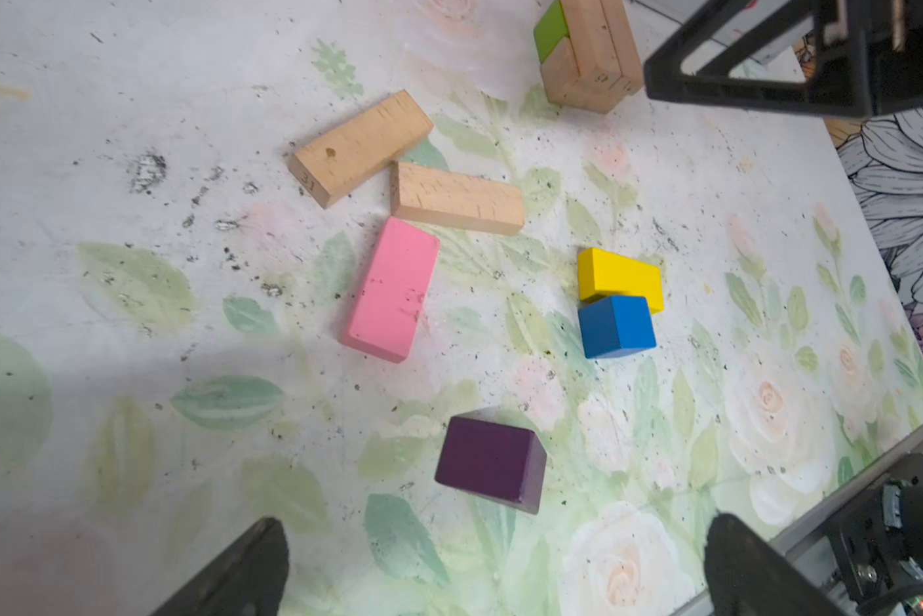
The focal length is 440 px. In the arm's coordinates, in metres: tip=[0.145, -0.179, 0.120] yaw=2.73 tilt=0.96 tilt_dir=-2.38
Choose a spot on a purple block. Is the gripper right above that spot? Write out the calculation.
Purple block: at (491, 464)
Going straight down, the gripper lands at: (363, 520)
Error right in the image ≈ 0.049 m
Error up in the image ≈ 0.020 m
Image right, in the arm's axes = (cos(yaw), sin(yaw)) = (cos(2.73), sin(2.73)) = (-0.916, 0.400)
Image up, in the arm's axes = (-sin(yaw), cos(yaw)) = (-0.400, -0.916)
Move = error right × image right + error up × image up = 0.049 × (-0.916, 0.400) + 0.020 × (-0.400, -0.916) = (-0.053, 0.001) m
New position = tip + move = (0.145, -0.179) + (-0.053, 0.001) = (0.092, -0.178) m
Distance to move = √((-0.053)² + 0.001²) = 0.053 m
Lined up (within 0.02 m)? 0.053 ≥ 0.02, so no
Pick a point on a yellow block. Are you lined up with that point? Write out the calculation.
Yellow block: at (613, 275)
Going straight down, the gripper lands at: (363, 520)
Error right in the image ≈ 0.137 m
Error up in the image ≈ 0.128 m
Image right, in the arm's axes = (cos(yaw), sin(yaw)) = (cos(2.73), sin(2.73)) = (-0.916, 0.400)
Image up, in the arm's axes = (-sin(yaw), cos(yaw)) = (-0.400, -0.916)
Move = error right × image right + error up × image up = 0.137 × (-0.916, 0.400) + 0.128 × (-0.400, -0.916) = (-0.177, -0.062) m
New position = tip + move = (0.145, -0.179) + (-0.177, -0.062) = (-0.032, -0.241) m
Distance to move = √((-0.177)² + (-0.062)²) = 0.188 m
Lined up (within 0.02 m)? 0.188 ≥ 0.02, so no
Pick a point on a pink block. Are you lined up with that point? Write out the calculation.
Pink block: at (381, 321)
Going straight down, the gripper lands at: (363, 520)
Error right in the image ≈ -0.005 m, after correcting for the viewing angle (in raw pixels, the point is right of the landing spot)
Error up in the image ≈ 0.075 m
Image right, in the arm's axes = (cos(yaw), sin(yaw)) = (cos(2.73), sin(2.73)) = (-0.916, 0.400)
Image up, in the arm's axes = (-sin(yaw), cos(yaw)) = (-0.400, -0.916)
Move = error right × image right + error up × image up = -0.005 × (-0.916, 0.400) + 0.075 × (-0.400, -0.916) = (-0.025, -0.071) m
New position = tip + move = (0.145, -0.179) + (-0.025, -0.071) = (0.120, -0.250) m
Distance to move = √((-0.025)² + (-0.071)²) = 0.075 m
Lined up (within 0.02 m)? 0.075 ≥ 0.02, so no
